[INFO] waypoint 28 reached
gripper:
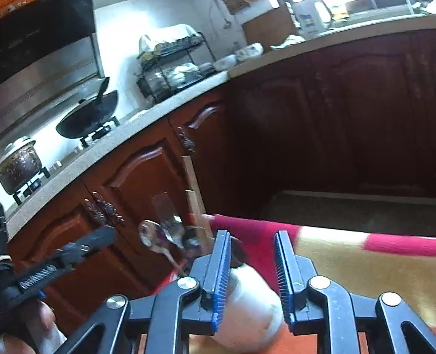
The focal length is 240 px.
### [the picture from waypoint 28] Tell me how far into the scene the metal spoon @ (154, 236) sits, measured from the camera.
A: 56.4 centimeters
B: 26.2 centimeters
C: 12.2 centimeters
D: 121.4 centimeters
B

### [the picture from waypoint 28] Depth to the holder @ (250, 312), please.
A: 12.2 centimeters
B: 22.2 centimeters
B

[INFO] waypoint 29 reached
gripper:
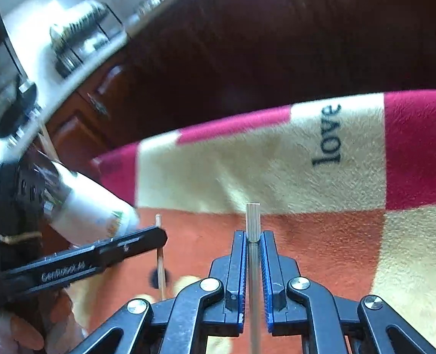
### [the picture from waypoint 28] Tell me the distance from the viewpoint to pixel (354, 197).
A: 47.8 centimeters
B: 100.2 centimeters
B

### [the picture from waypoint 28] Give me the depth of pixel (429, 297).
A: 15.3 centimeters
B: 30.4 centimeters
A

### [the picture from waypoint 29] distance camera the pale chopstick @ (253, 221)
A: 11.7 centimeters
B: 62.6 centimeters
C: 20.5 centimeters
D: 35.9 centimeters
A

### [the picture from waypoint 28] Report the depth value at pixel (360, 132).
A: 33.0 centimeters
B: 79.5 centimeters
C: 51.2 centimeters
B

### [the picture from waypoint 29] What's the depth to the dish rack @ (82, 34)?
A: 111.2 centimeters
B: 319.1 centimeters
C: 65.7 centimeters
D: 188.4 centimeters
A

